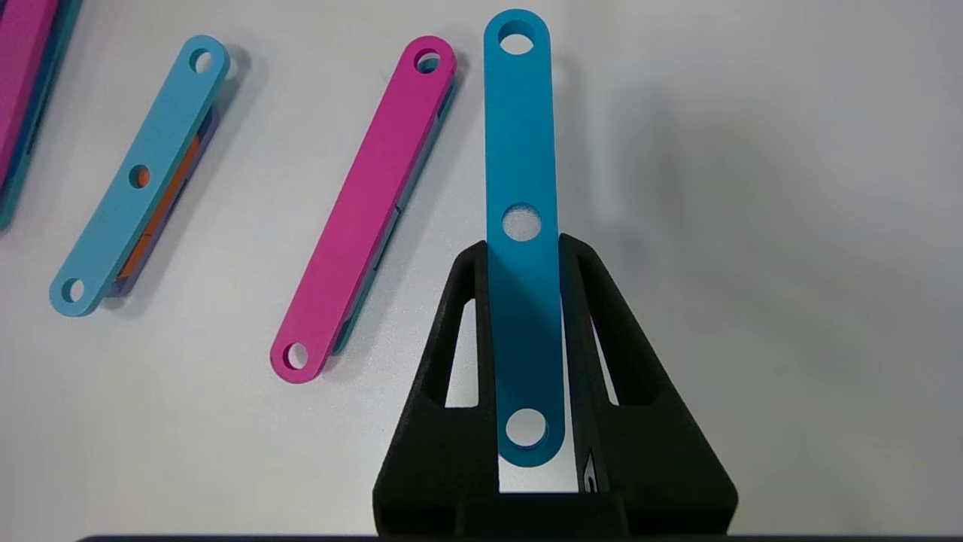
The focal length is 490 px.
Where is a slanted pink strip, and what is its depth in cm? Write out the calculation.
Position in the image: (369, 203)
Edges: (288, 381), (440, 39)
Size in pixels = √((440 − 288)² + (381 − 39)²) = 374 px
Real size ≈ 12.9 cm
Distance = focal length × real size / size in pixels = 490 × 12.9 / 374 = 16.9 cm
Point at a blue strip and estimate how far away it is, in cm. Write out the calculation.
Position in the image: (519, 151)
Edges: (486, 239), (559, 236)
Size in pixels = √((559 − 486)² + (239 − 236)²) = 73 px
Real size ≈ 1.9 cm
Distance = focal length × real size / size in pixels = 490 × 1.9 / 73 = 12.8 cm
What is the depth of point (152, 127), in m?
0.185
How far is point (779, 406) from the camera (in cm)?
15.4
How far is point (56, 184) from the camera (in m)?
0.204
